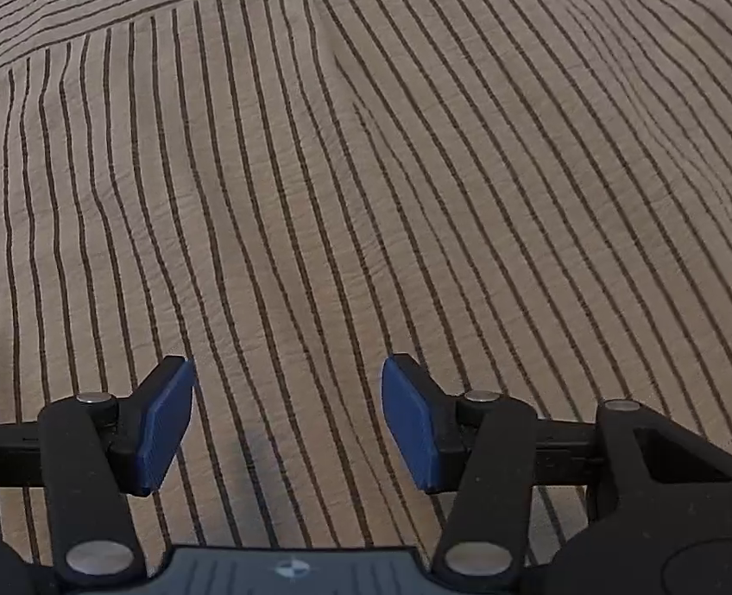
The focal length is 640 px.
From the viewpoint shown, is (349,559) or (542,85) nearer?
(349,559)

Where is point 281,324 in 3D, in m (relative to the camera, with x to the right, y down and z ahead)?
(-0.028, 0.009, 0.217)

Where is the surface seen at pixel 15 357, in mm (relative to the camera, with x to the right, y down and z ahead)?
(-127, 26, 213)

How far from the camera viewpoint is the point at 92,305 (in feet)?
0.728

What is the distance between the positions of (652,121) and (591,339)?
105 millimetres

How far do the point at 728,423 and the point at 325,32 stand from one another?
230 millimetres

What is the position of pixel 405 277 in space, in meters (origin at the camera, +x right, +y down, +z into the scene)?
(0.014, -0.007, 0.222)

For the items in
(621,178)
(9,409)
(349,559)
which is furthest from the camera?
(621,178)

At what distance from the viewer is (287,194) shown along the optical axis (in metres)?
0.237

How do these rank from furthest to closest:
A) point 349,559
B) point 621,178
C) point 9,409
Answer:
1. point 621,178
2. point 9,409
3. point 349,559

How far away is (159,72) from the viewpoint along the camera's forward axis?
261 millimetres

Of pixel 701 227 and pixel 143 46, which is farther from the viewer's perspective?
pixel 143 46

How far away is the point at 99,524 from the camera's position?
0.211ft

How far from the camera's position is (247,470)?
20.0cm

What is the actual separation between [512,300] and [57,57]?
233mm

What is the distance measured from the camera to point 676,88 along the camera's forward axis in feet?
0.849

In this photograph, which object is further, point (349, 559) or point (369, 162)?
point (369, 162)

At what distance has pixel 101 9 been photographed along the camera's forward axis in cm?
27.7

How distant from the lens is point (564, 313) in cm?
21.7

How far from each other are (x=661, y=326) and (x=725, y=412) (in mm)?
40

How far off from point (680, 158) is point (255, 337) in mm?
183

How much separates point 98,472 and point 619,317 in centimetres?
18.7

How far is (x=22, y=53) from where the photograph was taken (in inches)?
10.64
